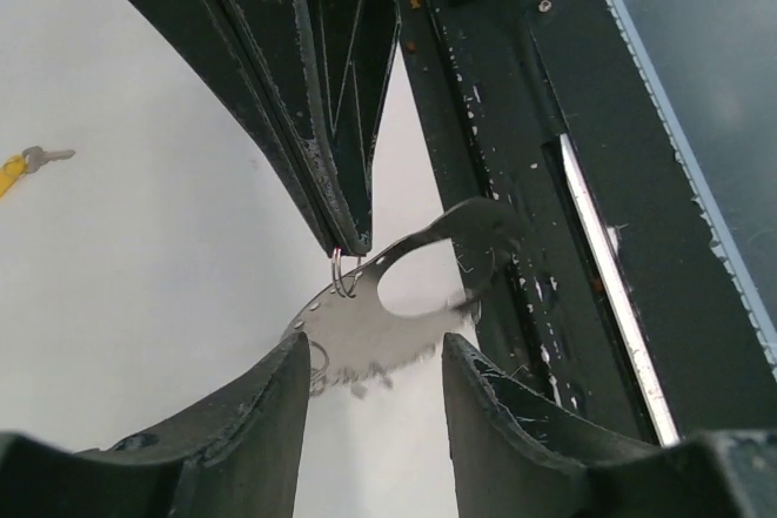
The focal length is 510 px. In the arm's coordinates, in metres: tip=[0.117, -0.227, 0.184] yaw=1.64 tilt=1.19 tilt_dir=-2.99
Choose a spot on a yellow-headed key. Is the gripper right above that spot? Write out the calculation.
Yellow-headed key: pixel (11, 174)
Spot straight below the gripper: (436, 394)
Error right in the image ≈ -0.366 m
Error up in the image ≈ 0.196 m
Image right, in the arm's axes = (cos(yaw), sin(yaw)) = (cos(1.64), sin(1.64)) = (-0.069, 0.998)
Image up, in the arm's axes = (-sin(yaw), cos(yaw)) = (-0.998, -0.069)
Move = error right * image right + error up * image up = -0.366 * (-0.069, 0.998) + 0.196 * (-0.998, -0.069) = (-0.170, -0.379) m
Goal = tip + move = (0.117, -0.227) + (-0.170, -0.379) = (-0.053, -0.606) m
Length of the move = sqrt((-0.170)^2 + (-0.379)^2) = 0.415 m
Lined up (within 0.02 m)? 0.415 >= 0.02, so no
